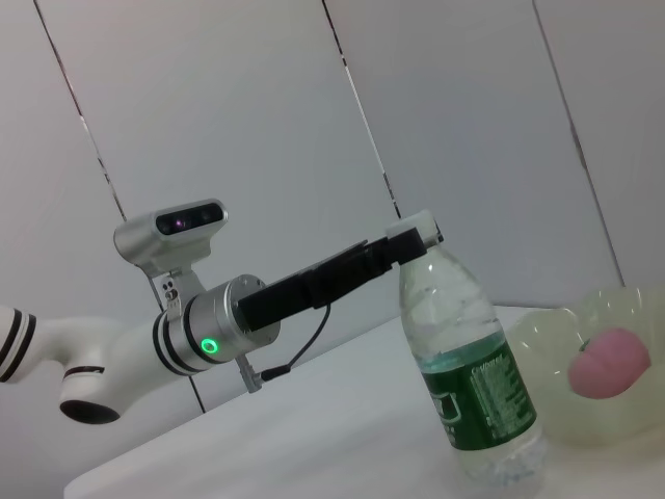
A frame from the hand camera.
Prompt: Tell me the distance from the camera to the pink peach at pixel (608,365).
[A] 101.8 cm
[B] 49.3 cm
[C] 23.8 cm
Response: B

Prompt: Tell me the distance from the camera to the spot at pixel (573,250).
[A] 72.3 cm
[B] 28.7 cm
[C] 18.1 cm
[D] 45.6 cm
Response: A

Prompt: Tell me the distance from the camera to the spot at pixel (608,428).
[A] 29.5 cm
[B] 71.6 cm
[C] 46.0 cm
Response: C

